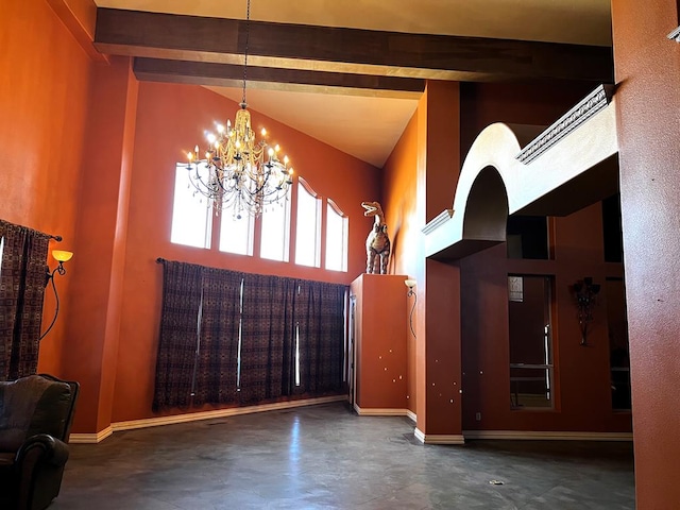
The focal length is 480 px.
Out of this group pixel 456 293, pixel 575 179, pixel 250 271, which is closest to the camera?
pixel 575 179

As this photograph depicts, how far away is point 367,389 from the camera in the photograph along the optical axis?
791 cm

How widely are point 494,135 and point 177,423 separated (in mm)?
5714

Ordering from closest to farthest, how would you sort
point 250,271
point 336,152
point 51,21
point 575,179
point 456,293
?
1. point 575,179
2. point 51,21
3. point 456,293
4. point 250,271
5. point 336,152

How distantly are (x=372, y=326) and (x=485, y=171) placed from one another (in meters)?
4.15

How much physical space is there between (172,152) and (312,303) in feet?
11.7

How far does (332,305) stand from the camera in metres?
9.24

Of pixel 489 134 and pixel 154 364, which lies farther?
pixel 154 364

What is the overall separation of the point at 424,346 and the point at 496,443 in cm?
155

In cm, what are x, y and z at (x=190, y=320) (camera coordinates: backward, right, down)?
(-721, -222, 97)

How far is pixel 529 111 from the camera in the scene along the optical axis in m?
7.16

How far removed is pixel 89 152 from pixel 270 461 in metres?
4.32

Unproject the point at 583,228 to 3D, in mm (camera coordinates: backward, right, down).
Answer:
(-7035, 3539, -378)

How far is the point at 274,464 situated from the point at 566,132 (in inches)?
163

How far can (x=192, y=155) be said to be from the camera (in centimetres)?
493

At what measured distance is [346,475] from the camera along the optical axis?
473 centimetres

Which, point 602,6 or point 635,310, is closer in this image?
point 635,310

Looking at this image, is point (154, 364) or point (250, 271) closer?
point (154, 364)

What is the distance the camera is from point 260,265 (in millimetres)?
8336

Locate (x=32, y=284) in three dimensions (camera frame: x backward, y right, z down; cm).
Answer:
(-479, -304, 29)

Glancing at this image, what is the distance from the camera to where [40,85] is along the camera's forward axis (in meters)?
4.93

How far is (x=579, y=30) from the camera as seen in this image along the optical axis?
599 centimetres

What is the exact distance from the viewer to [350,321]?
9.16m
